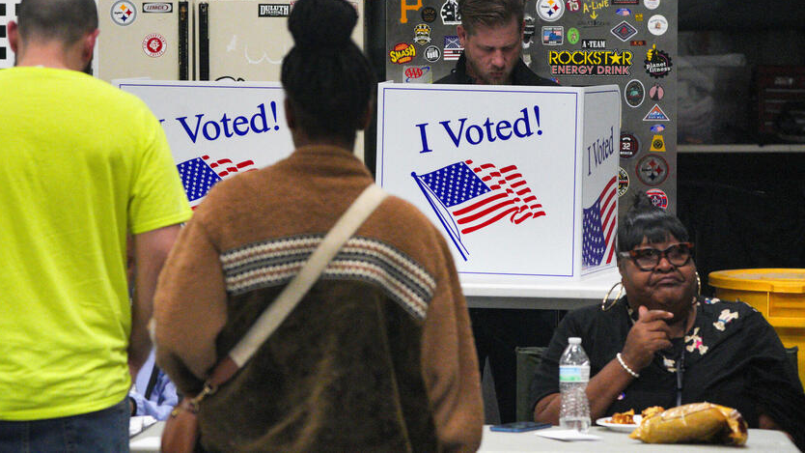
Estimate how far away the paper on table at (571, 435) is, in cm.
635.9
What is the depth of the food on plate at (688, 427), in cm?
612.1
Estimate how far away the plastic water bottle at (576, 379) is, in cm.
675.8
